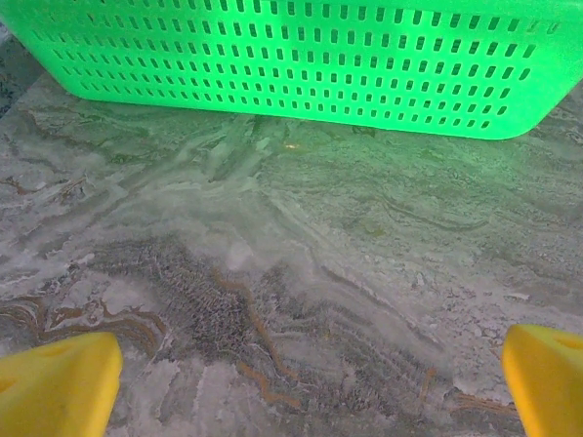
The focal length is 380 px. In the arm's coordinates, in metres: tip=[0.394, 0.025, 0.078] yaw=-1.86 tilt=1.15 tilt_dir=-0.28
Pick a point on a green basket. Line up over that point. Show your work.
Green basket: at (447, 55)
Going straight down, the gripper lands at: (309, 409)
Gap right in the picture ≈ 0.060 m
Gap up in the picture ≈ 0.122 m
Picture right, in the arm's axes = (cos(yaw), sin(yaw)) = (cos(-1.86), sin(-1.86)) = (-0.285, -0.958)
Picture up, in the arm's axes = (-sin(yaw), cos(yaw)) = (0.958, -0.285)
Move = gap right × picture right + gap up × picture up = 0.060 × (-0.285, -0.958) + 0.122 × (0.958, -0.285) = (0.100, -0.092) m
New position = tip + move = (0.394, 0.025) + (0.100, -0.092) = (0.494, -0.067) m
Distance to move = √(0.100² + (-0.092)²) = 0.136 m
Lined up to begin with (within 0.02 m)? 0.136 ≥ 0.02, so no
